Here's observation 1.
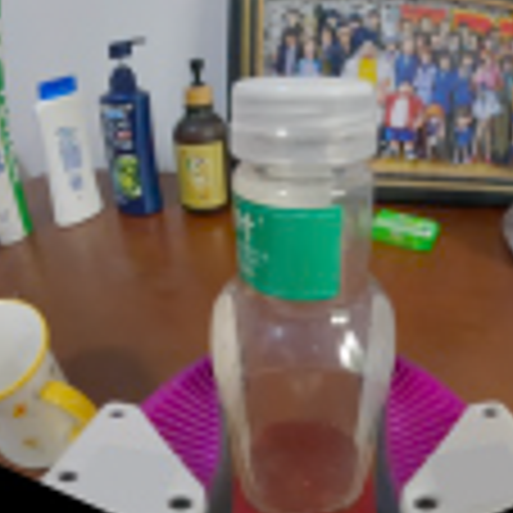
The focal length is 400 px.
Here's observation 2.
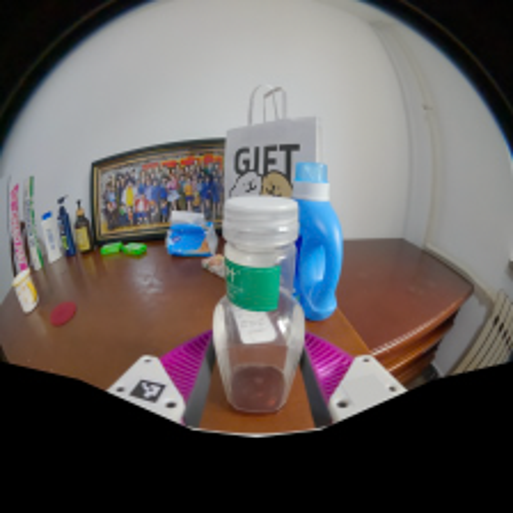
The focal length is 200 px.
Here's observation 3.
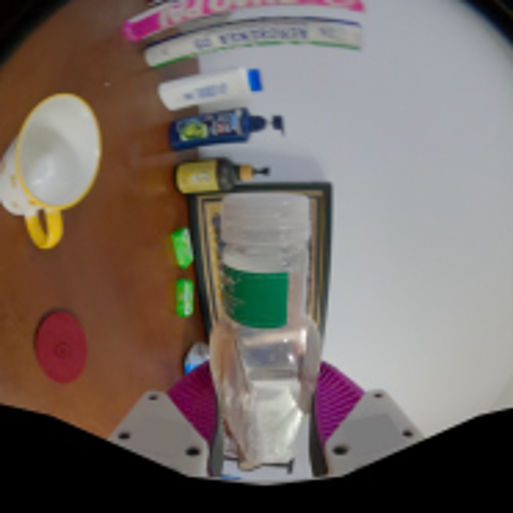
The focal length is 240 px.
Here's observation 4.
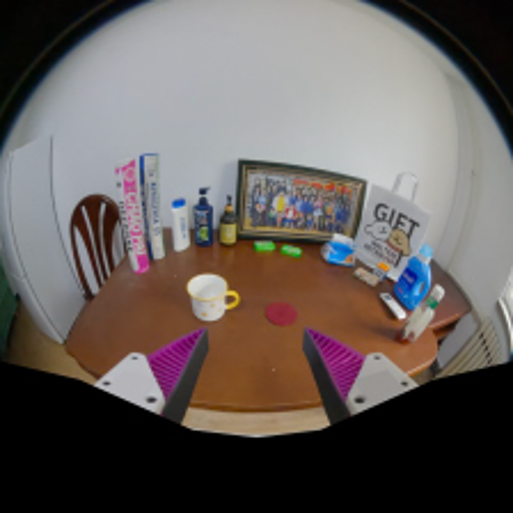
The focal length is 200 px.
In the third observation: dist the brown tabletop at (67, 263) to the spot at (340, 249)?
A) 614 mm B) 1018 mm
A
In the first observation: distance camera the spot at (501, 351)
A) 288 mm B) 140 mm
A
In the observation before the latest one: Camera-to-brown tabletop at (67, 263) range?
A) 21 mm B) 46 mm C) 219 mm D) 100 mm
C
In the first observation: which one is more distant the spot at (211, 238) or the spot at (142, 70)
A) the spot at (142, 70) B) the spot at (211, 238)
A
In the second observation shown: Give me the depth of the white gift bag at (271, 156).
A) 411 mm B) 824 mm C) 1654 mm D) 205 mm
A
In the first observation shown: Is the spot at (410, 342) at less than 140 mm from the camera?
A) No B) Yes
A
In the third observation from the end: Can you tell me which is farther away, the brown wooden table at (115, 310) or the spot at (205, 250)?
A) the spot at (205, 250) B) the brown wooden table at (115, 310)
A
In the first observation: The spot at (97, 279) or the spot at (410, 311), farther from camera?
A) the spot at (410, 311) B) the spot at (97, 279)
B
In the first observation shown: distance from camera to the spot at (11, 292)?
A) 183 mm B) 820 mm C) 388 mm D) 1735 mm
C
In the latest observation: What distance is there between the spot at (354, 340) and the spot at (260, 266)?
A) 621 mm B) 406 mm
B
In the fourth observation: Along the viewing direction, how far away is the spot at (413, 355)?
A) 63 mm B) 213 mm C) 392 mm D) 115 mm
C
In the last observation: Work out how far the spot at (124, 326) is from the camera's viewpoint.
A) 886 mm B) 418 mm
B
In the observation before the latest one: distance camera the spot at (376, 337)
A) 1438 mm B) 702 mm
B
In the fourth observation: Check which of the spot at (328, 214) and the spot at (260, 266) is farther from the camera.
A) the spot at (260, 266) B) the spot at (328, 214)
B
